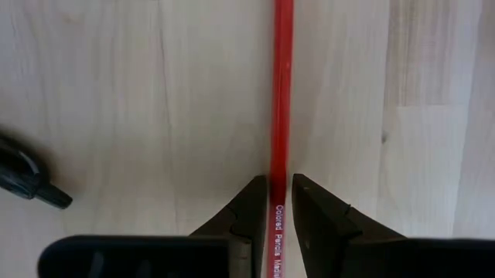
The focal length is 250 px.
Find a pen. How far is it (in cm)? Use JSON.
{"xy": [28, 177], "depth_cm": 8.7}
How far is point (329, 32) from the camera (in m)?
0.10
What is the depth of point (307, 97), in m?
0.10
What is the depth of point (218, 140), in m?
0.10
